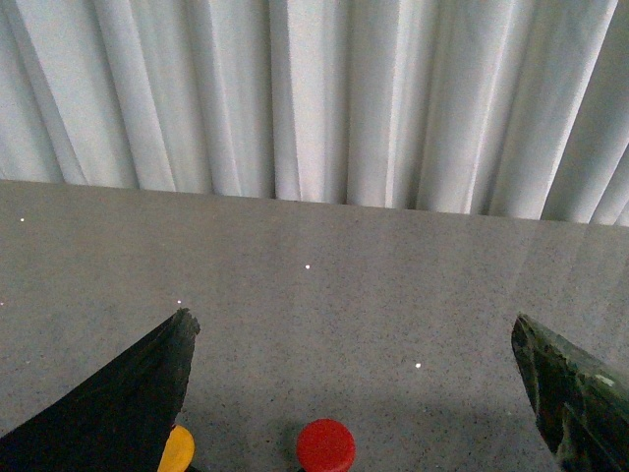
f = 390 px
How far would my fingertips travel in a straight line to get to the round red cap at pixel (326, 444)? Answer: Distance is 183 millimetres.
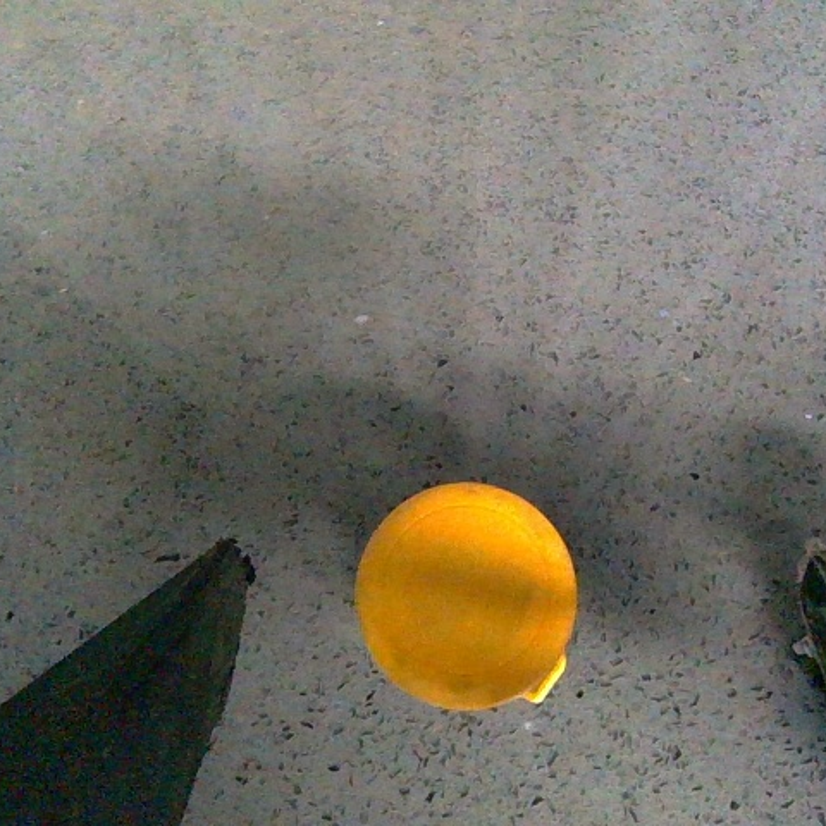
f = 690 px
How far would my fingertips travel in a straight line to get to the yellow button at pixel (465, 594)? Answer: Distance is 12 millimetres.
